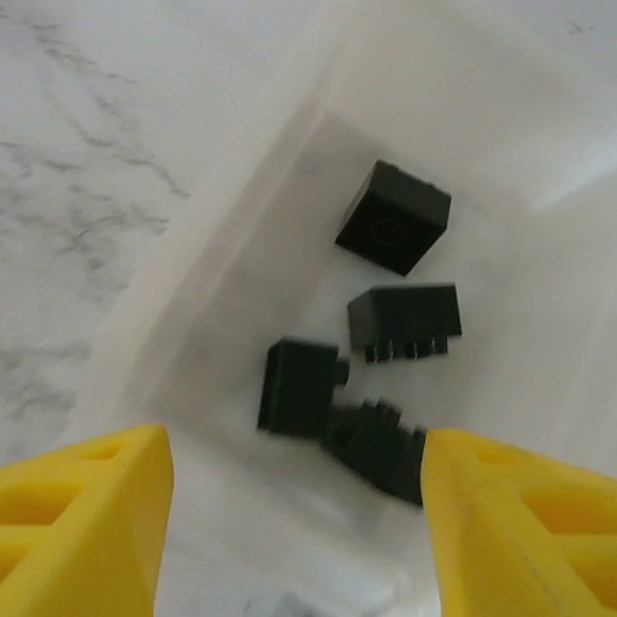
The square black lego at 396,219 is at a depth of 19 centimeters.
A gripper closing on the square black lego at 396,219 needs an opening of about 3 centimeters.
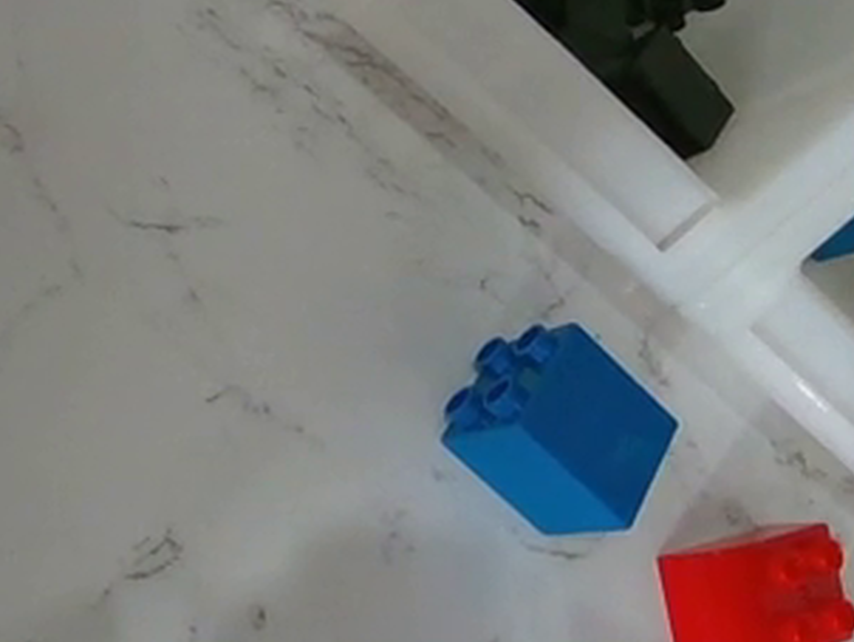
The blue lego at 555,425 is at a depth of 25 centimeters.
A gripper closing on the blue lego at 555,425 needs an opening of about 5 centimeters.
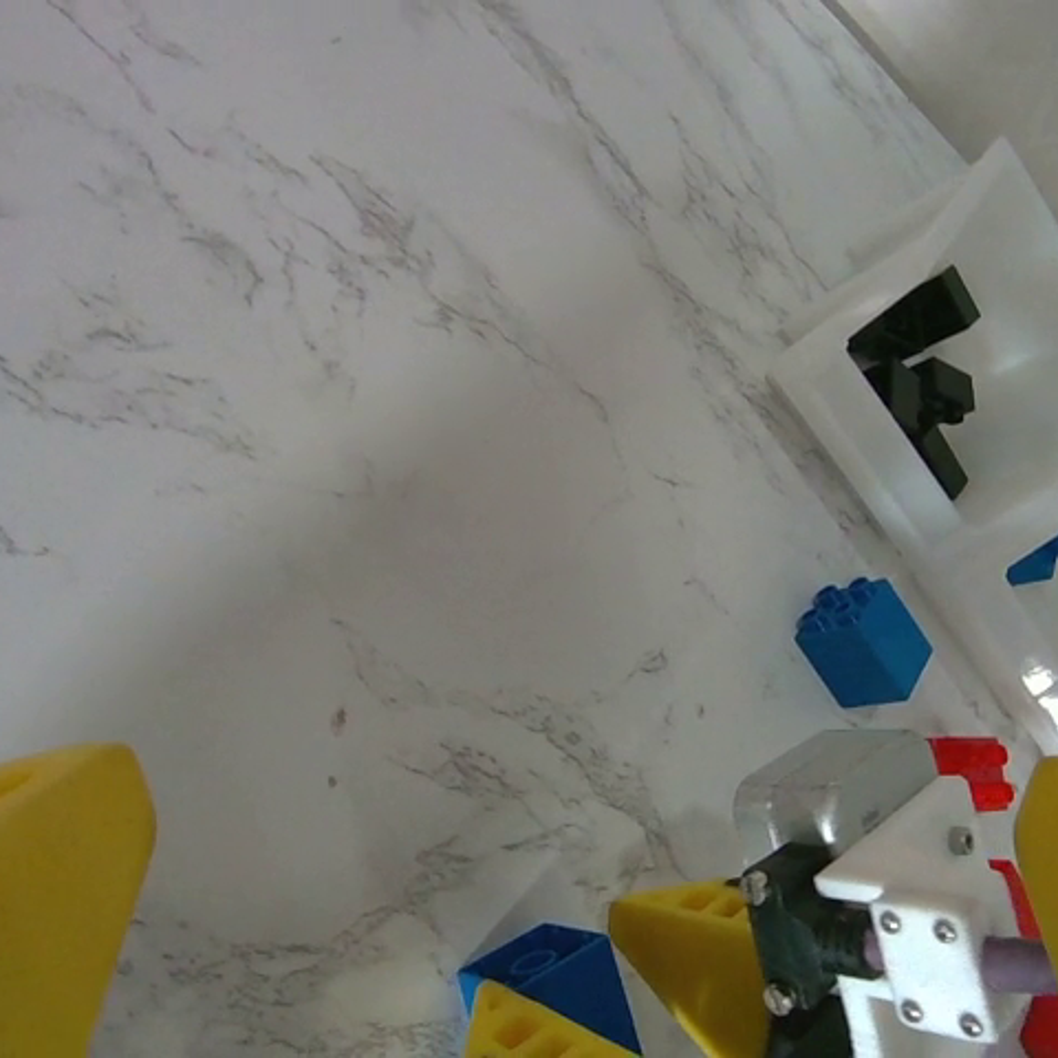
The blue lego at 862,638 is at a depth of 33 centimeters.
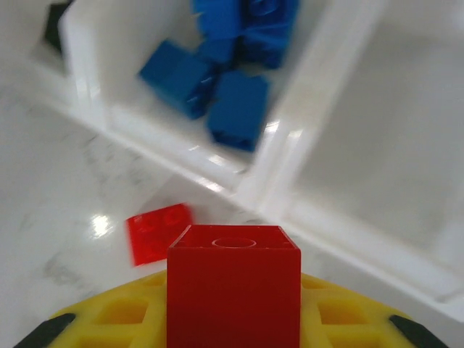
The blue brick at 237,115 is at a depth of 17 centimeters.
